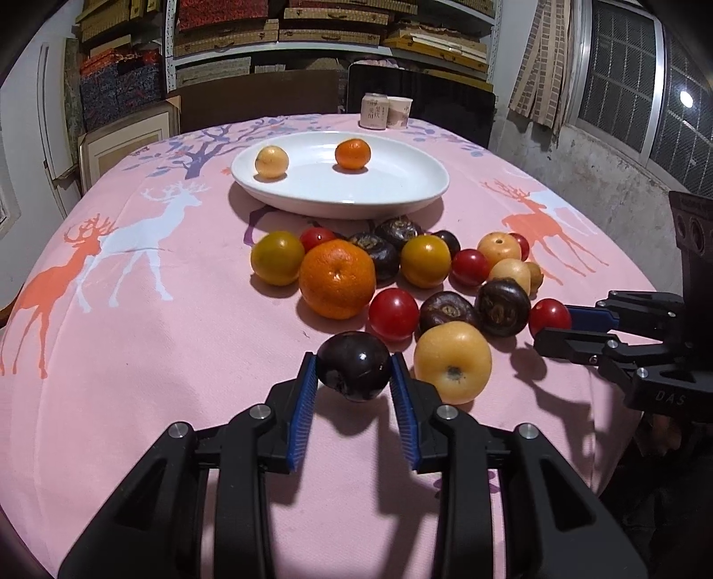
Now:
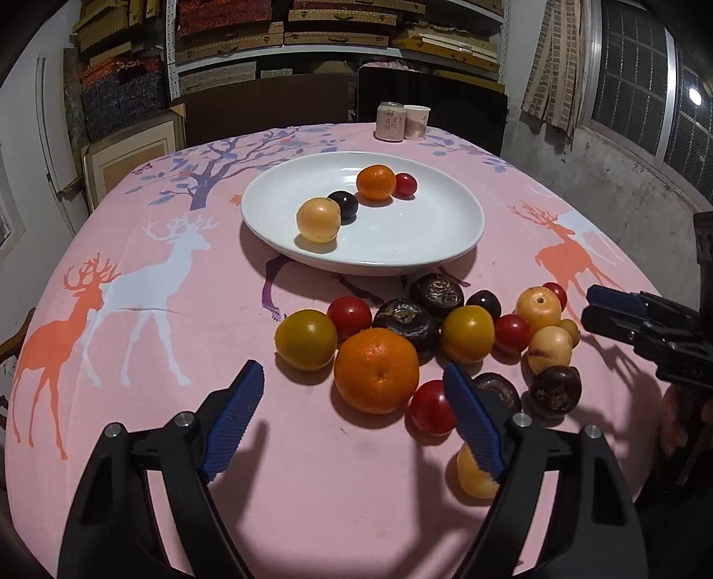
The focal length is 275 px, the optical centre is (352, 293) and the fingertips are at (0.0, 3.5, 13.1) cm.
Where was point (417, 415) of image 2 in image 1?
[375, 321]
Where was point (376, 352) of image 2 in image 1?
[334, 252]
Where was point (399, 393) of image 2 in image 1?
[354, 290]
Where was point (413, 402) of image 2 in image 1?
[371, 309]
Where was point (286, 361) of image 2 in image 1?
[259, 276]
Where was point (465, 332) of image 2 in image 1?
[420, 252]
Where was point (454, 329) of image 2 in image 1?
[410, 249]
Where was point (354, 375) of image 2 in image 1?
[313, 270]
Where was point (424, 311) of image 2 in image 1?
[385, 242]
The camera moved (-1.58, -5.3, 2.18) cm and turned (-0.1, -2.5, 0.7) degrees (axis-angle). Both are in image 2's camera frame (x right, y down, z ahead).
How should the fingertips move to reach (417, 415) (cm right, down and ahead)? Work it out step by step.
Same point in image 1: (375, 321)
Lens distortion: too large to triangulate
Depth ≈ 13.4 cm
Right of the camera ≈ 3.5 cm
Down from the camera ≈ 6.6 cm
Offset = (right, down, depth) - fingertips = (3.5, 6.6, 13.4) - (0.0, 3.5, 13.1) = (3.5, 3.1, 0.3) cm
Between the fingers? no
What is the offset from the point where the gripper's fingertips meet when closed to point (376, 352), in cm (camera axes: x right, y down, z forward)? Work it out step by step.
Same point in image 1: (334, 252)
Lens distortion: small
With the camera's turn undone = (334, 252) rotated by (0.1, 2.5, -0.7) degrees = (346, 252)
Parallax in y = 252 - 352 = -100 px
Pixels from centre = 252 - 293 = -41 px
Depth = (focal length × move down - pixels from centre × move ahead) / parallax = (275 × (-5.3) - (-41) × 2.18) / (-100) = (-1457.5 - (-89.38)) / (-100) = -1368.12 / (-100) = 13.7 cm
Right of the camera = (x - centre x) × depth / focal length = (376 - 352) × 13.7 / 275 = 1.2 cm
Down from the camera = (y - centre y) × depth / focal length = (352 - 293) × 13.7 / 275 = 2.9 cm
Offset = (right, down, depth) - fingertips = (1.2, 2.9, 13.7) - (0.0, 3.5, 13.1) = (1.2, -0.6, 0.6) cm
Between the fingers? maybe
